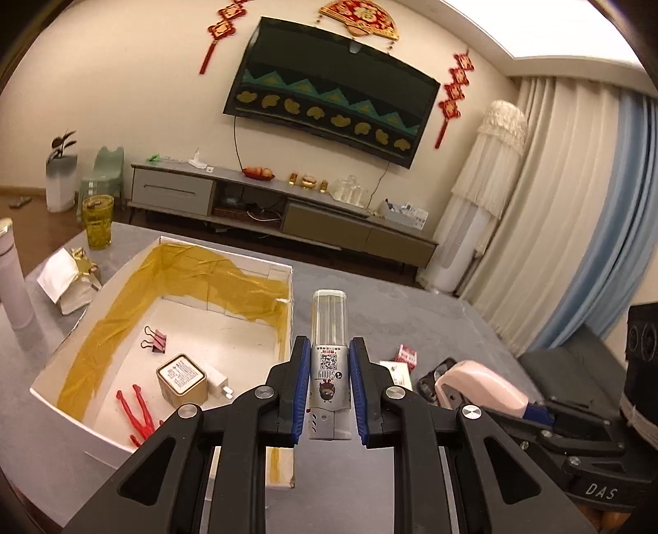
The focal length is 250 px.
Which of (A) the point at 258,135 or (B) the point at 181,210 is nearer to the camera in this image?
(B) the point at 181,210

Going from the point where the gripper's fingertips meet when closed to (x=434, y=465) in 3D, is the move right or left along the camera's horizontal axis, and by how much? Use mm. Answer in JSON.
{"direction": "right", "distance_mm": 26}

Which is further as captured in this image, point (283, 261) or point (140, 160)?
point (140, 160)

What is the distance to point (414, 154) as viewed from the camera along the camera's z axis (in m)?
1.678

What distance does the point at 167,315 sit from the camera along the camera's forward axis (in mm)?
349

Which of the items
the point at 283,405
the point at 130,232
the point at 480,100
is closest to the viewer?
the point at 283,405

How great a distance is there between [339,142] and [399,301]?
135.5 cm

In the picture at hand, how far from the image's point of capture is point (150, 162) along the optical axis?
127.1 centimetres

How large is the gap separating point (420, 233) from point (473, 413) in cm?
201.8

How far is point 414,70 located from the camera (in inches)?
51.65

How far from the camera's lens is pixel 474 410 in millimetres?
63

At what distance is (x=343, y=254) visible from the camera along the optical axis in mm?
1914

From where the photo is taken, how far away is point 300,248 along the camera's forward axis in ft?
5.883

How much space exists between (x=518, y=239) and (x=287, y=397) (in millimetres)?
2138

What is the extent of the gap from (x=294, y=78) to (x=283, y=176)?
0.739 metres

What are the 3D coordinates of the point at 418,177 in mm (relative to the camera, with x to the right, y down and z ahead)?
(744, -834, 1885)

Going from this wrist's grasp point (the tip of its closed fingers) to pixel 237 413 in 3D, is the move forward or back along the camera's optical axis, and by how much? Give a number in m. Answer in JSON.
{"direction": "back", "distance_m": 0.065}

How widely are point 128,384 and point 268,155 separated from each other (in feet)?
5.690

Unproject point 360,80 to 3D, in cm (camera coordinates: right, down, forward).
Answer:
(22.2, -135.9, 133.2)

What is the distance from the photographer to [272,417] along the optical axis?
0.070 meters

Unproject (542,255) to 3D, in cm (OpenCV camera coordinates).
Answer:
(154.8, -16.3, 133.5)

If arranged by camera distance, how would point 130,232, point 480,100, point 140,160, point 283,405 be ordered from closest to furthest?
point 283,405, point 130,232, point 140,160, point 480,100

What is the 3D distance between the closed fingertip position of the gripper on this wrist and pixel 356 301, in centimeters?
47.0

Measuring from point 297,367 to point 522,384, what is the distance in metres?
0.716

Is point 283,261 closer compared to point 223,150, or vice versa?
point 283,261

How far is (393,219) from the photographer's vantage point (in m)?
1.907

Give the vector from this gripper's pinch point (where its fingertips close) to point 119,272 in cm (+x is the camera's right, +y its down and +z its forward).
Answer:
(-24.9, -4.2, 9.5)
